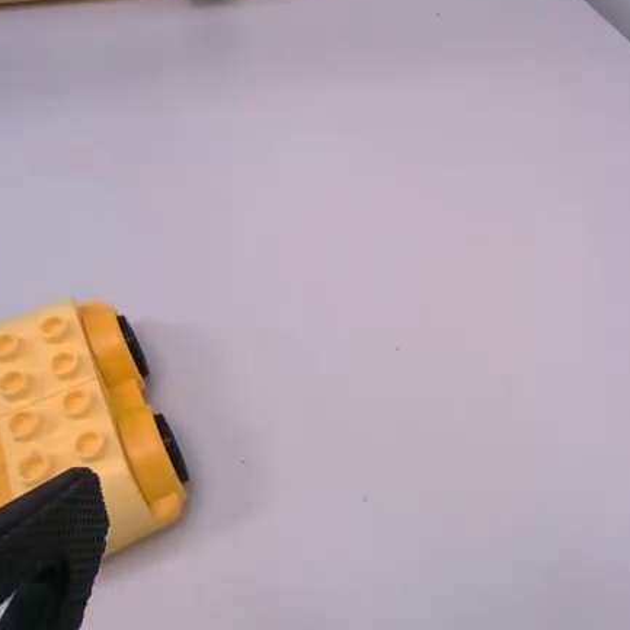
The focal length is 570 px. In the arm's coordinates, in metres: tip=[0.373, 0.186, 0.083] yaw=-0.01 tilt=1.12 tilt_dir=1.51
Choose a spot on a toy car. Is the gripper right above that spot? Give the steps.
Toy car: at (60, 403)
Where the gripper would land: (346, 615)
Gap right in the image ≈ -0.095 m
Gap up in the image ≈ 0.051 m
Image right, in the arm's axes = (cos(yaw), sin(yaw)) = (cos(-0.01), sin(-0.01)) = (1.000, -0.010)
Image up, in the arm's axes = (-sin(yaw), cos(yaw)) = (0.010, 1.000)
Move = gap right * image right + gap up * image up = -0.095 * (1.000, -0.010) + 0.051 * (0.010, 1.000) = (-0.094, 0.052) m
New position = tip + move = (0.373, 0.186) + (-0.094, 0.052) = (0.279, 0.238) m
Distance to move = sqrt((-0.094)^2 + 0.052^2) = 0.107 m
Lined up (within 0.02 m)? 0.107 >= 0.02, so no
